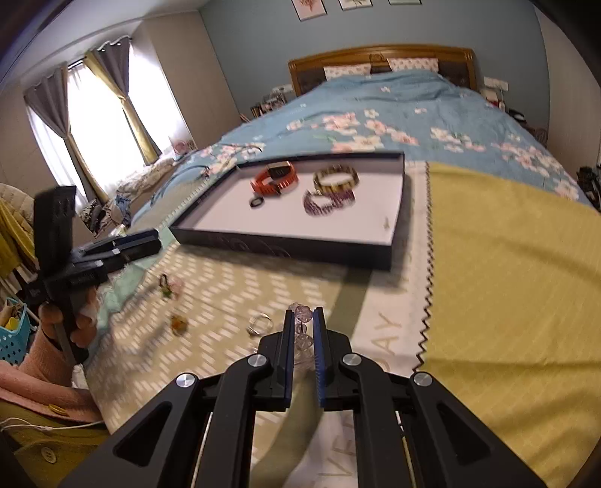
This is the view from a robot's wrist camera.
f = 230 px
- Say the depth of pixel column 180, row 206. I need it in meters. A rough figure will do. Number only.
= 0.42
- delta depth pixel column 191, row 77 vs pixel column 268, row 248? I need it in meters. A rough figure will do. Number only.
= 1.54
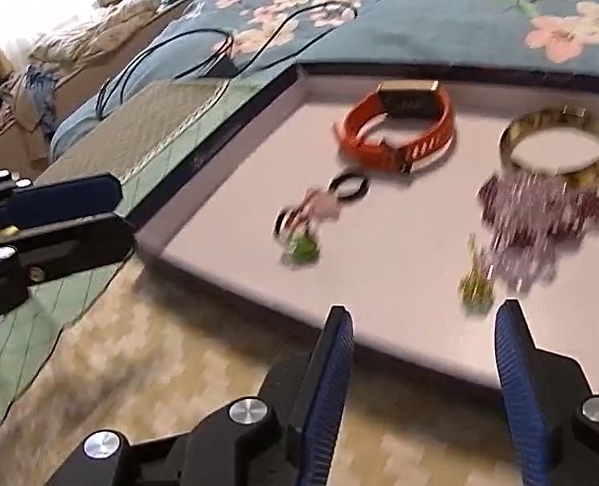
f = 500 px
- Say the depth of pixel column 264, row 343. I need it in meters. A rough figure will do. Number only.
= 0.22
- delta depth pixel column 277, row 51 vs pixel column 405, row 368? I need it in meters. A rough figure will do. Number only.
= 0.60
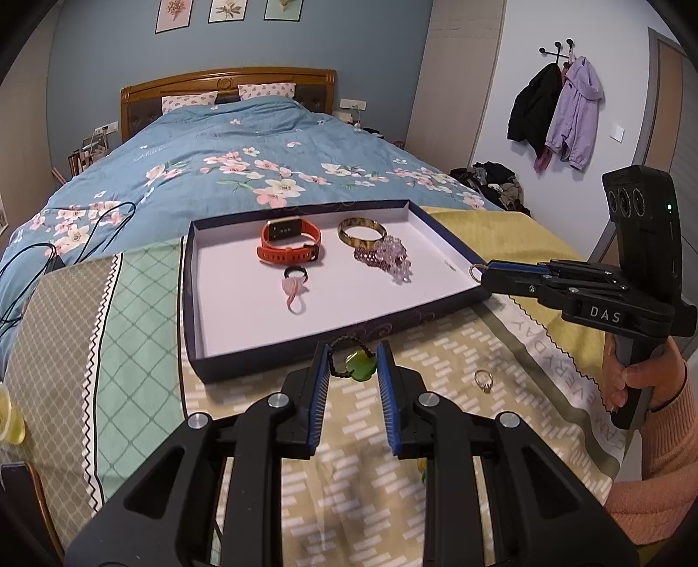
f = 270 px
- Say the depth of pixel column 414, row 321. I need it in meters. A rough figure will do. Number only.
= 0.22
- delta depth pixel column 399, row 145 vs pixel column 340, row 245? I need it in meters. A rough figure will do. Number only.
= 2.23
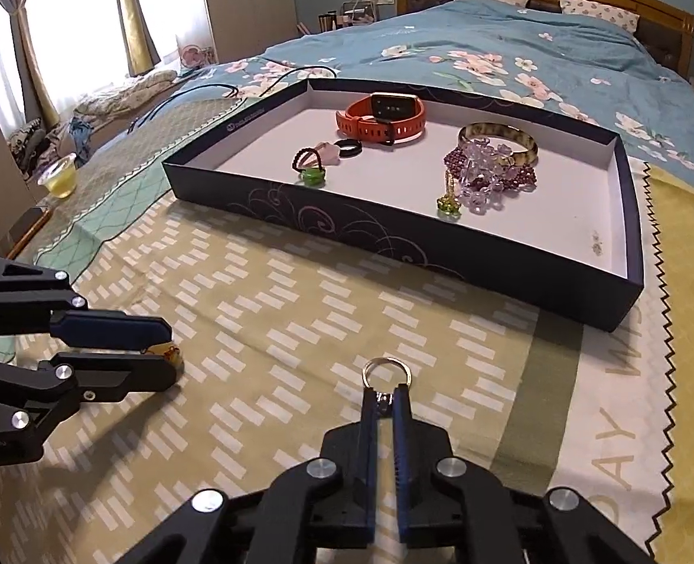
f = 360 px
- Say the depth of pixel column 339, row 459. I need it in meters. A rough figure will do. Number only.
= 0.08
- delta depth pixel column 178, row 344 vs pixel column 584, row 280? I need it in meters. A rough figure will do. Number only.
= 0.03
